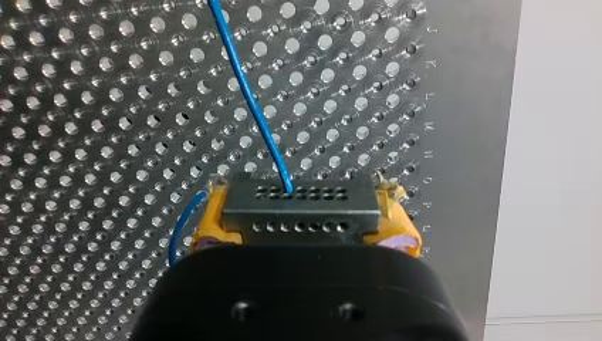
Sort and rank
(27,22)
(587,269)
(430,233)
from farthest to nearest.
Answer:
(587,269)
(430,233)
(27,22)

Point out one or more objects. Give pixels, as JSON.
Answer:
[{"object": "connector", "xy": [300, 206]}, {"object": "blue cable", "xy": [252, 107]}]

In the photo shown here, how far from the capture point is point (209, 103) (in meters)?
0.308

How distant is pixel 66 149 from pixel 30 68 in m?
0.058

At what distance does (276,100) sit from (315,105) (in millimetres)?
29

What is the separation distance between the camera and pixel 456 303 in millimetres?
380

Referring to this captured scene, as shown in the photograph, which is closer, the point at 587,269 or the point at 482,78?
the point at 482,78

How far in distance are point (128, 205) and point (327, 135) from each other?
16.0 centimetres

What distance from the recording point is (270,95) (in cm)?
30.6

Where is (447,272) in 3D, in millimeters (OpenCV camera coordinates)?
(124, 76, 365)

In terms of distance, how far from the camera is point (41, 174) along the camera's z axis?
0.319 metres

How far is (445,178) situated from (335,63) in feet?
0.395

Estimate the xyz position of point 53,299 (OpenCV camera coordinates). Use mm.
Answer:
(-220, 103, 379)

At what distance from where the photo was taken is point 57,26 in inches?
10.59

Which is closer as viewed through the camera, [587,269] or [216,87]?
[216,87]

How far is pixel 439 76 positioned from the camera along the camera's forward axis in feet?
0.951

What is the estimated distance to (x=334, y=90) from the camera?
0.301 m

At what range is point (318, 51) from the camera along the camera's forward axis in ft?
0.949
